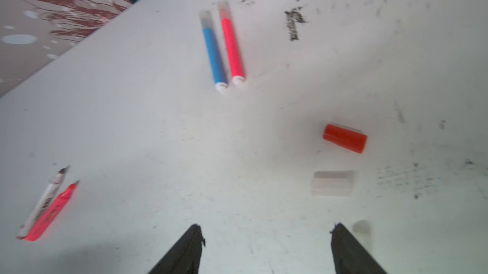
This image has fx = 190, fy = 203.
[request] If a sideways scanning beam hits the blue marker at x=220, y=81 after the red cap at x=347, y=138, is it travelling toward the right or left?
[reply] Left.
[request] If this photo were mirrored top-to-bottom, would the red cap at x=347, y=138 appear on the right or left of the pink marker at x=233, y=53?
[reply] Right.
